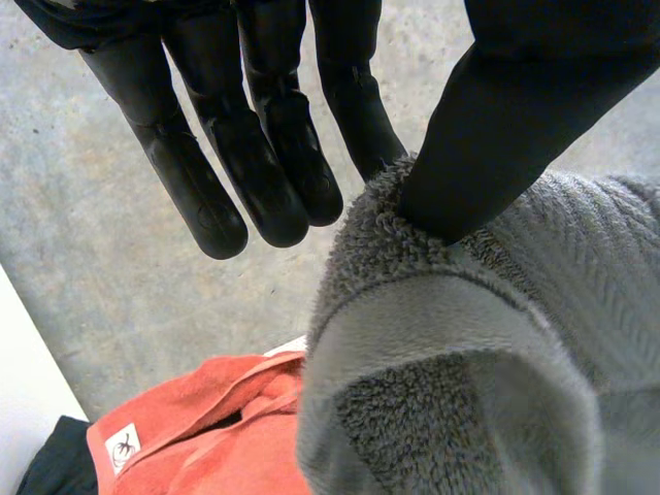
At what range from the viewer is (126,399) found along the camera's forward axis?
0.68m

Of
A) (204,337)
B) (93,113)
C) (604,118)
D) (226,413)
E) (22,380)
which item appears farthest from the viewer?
(604,118)

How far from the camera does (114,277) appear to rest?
65.0 centimetres

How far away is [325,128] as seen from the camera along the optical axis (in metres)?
0.72

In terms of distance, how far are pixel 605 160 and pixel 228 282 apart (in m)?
0.86

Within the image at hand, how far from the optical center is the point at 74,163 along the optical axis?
24.11 inches

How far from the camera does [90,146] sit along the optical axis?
61.5cm

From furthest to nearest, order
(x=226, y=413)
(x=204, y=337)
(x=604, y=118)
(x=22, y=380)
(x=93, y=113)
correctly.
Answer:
(x=604, y=118) → (x=204, y=337) → (x=93, y=113) → (x=22, y=380) → (x=226, y=413)

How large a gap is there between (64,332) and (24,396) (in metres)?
0.14

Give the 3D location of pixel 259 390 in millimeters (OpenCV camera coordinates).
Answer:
(-72, 141, 408)

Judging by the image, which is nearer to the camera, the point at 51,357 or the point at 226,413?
the point at 226,413

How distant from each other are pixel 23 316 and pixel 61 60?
38.3 centimetres

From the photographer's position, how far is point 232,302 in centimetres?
70.8

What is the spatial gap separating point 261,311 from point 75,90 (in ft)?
1.48

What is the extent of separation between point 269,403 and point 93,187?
0.46 m

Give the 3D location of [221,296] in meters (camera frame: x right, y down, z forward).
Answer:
(-0.190, 0.079, 0.701)

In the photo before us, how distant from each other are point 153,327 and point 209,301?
0.331ft

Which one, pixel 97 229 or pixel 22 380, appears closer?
pixel 22 380

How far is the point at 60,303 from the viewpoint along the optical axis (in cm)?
63.2

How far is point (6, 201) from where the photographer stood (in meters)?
0.59

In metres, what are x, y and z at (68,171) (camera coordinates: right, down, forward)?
(-0.400, -0.121, 0.611)

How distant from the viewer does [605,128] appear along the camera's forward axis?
0.89 metres

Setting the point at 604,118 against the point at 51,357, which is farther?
the point at 604,118
